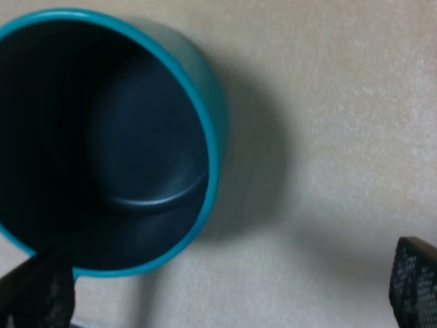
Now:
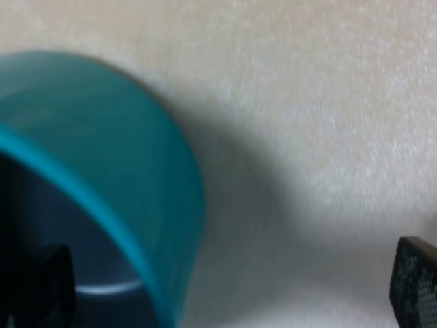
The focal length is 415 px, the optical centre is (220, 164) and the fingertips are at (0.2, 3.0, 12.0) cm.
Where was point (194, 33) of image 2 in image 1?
[229, 9]
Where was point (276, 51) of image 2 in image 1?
[282, 22]
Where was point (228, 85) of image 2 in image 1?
[248, 45]
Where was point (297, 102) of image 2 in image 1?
[294, 58]
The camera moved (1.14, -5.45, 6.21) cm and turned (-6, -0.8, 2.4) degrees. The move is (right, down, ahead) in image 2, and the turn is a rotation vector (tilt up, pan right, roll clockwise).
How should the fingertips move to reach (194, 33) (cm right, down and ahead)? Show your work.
In image 1: (229, 9)
Lens distortion: small
With the camera's turn undone = (229, 9) rotated by (6, 0.8, -2.4) degrees = (228, -43)
Disparity in y = -43 - 33 = -76 px
Pixels from centre = -43 - 164 = -207 px
Depth = (focal length × move down - pixels from centre × move ahead) / disparity = (415 × (-5.45) - (-207) × 6.21) / (-76) = (-2261.75 - (-1285.47)) / (-76) = -976.28 / (-76) = 12.8 cm
Right of the camera = (x - centre x) × depth / focal length = (194 - 220) × 12.8 / 415 = -0.8 cm
Down from the camera = (y - centre y) × depth / focal length = (33 - 164) × 12.8 / 415 = -4.0 cm
Offset = (right, down, depth) - fingertips = (-0.8, -4.0, 12.8) - (0.2, 3.0, 12.0) = (-1.0, -7.0, 0.8) cm
Between the fingers? no
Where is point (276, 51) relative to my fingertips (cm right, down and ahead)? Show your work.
In image 1: (282, 22)
Lens distortion: small
With the camera's turn undone = (282, 22) rotated by (6, 0.8, -2.4) degrees = (284, -32)
Disparity in y = -32 - 51 = -83 px
Pixels from centre = -32 - 164 = -196 px
Depth = (focal length × move down - pixels from centre × move ahead) / disparity = (415 × (-5.45) - (-196) × 6.21) / (-83) = (-2261.75 - (-1217.16)) / (-83) = -1044.59 / (-83) = 12.6 cm
Right of the camera = (x - centre x) × depth / focal length = (276 - 220) × 12.6 / 415 = 1.7 cm
Down from the camera = (y - centre y) × depth / focal length = (51 - 164) × 12.6 / 415 = -3.4 cm
Offset = (right, down, depth) - fingertips = (1.7, -3.4, 12.6) - (0.2, 3.0, 12.0) = (1.5, -6.4, 0.6) cm
Between the fingers? no
